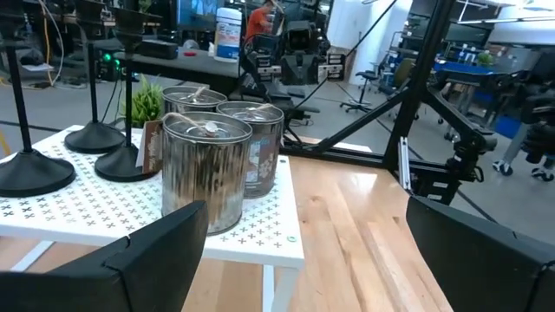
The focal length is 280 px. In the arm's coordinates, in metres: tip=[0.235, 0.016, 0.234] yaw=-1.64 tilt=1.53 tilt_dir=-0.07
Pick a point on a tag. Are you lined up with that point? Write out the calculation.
Tag: pixel (149, 157)
Going straight down, the gripper lands: below the image
Error right in the image ≈ -0.123 m
Error up in the image ≈ 0.143 m
Image right, in the arm's axes = (cos(yaw), sin(yaw)) = (cos(-1.64), sin(-1.64)) = (-0.069, -0.998)
Image up, in the arm's axes = (-sin(yaw), cos(yaw)) = (0.998, -0.069)
Move = error right * image right + error up * image up = -0.123 * (-0.069, -0.998) + 0.143 * (0.998, -0.069) = (0.151, 0.113) m
New position = tip + move = (0.235, 0.016) + (0.151, 0.113) = (0.386, 0.129) m
Distance to move = sqrt(0.151^2 + 0.113^2) = 0.189 m
Lined up (within 0.02 m)? 0.189 >= 0.02, so no
